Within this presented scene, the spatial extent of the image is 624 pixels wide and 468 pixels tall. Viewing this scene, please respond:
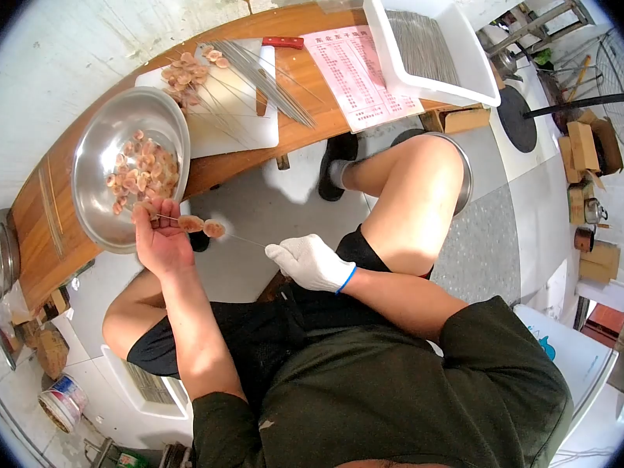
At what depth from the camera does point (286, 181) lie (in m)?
0.771

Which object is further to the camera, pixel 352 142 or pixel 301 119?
pixel 352 142

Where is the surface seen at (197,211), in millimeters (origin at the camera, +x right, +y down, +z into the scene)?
(-400, -82, 773)

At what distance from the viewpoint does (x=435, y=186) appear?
333 mm

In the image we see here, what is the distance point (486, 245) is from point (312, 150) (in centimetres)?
88.2

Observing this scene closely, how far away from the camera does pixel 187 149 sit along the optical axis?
1.150 ft

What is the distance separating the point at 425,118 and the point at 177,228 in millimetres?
895

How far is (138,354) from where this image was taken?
0.311m

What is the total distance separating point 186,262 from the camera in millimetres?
302

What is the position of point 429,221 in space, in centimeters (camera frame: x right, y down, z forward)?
(18.7, -2.1, 35.0)

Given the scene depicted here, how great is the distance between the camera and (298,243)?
1.230ft

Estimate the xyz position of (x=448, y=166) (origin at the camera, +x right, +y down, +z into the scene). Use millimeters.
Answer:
(214, -109, 325)

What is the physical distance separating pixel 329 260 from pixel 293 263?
0.057m

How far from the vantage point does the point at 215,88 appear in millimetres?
424

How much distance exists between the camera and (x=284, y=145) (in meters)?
0.469

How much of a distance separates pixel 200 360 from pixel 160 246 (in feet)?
0.546

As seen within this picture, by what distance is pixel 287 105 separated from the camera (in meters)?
0.458

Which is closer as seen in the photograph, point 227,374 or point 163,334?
point 227,374

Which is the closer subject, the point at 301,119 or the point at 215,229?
the point at 215,229

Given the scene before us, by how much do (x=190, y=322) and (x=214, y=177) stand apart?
30.7 cm

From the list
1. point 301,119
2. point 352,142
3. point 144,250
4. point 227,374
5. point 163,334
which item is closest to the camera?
point 144,250

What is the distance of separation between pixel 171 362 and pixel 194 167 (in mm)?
397

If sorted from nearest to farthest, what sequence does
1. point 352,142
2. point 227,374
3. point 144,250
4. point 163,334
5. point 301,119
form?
point 144,250 → point 227,374 → point 163,334 → point 301,119 → point 352,142
